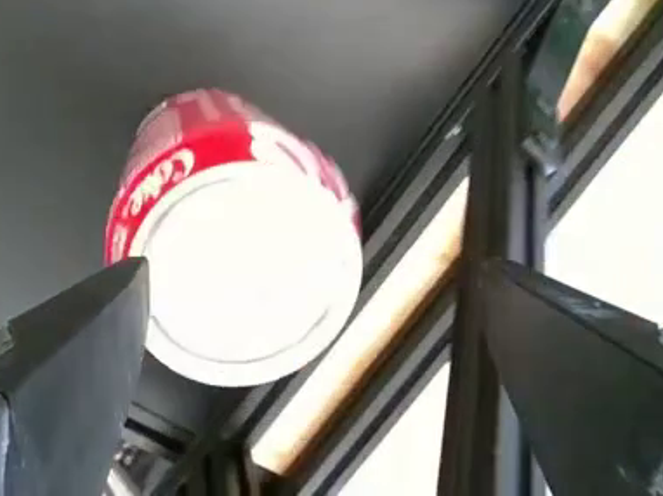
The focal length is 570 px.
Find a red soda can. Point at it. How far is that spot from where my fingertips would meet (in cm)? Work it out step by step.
Where the fingertips would meet: at (314, 283), depth ≈ 10.9 cm
Red soda can: at (243, 262), depth ≈ 13.1 cm
Forward = object depth - fingertip depth = 13.1 - 10.9 = 2.2 cm
Right of the fingertips ≈ -1.4 cm
Down from the fingertips ≈ -0.1 cm
Distance = √(forward² + right² + down²) = √(2.2² + (-1.4)² + (-0.1)²) = 2.6 cm
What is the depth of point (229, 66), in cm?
24.0
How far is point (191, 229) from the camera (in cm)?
12.3
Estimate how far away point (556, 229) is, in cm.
28.8
